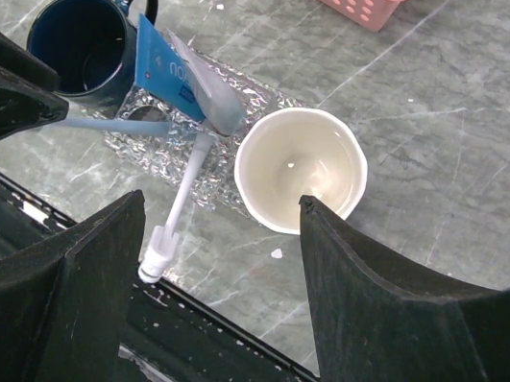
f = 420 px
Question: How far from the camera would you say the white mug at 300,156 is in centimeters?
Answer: 32.1 centimeters

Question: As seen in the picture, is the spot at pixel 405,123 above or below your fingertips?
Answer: above

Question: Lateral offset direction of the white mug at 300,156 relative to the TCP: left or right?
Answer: right

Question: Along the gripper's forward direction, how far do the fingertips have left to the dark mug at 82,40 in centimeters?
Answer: 25.1 centimeters

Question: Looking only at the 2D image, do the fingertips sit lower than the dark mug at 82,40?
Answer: yes

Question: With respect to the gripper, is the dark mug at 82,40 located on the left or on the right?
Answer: left

